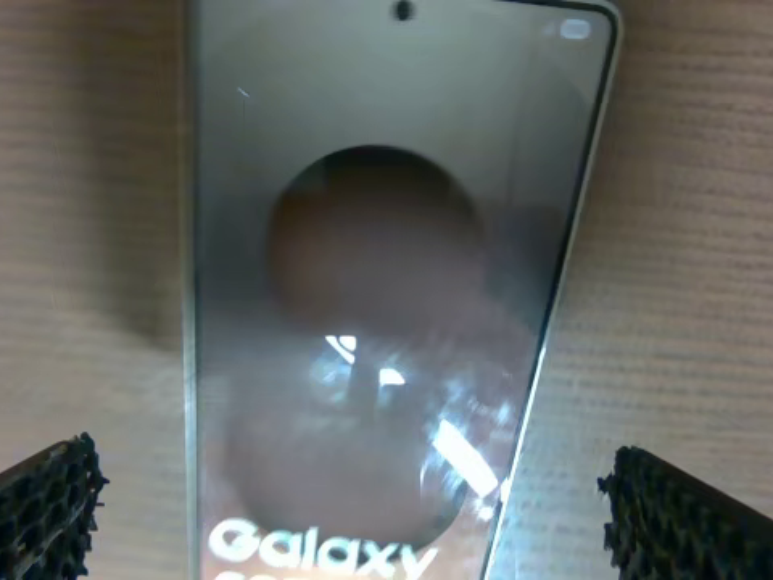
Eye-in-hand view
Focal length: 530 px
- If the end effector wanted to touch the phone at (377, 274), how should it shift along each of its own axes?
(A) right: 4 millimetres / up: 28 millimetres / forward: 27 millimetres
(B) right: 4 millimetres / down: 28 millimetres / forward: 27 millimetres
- A
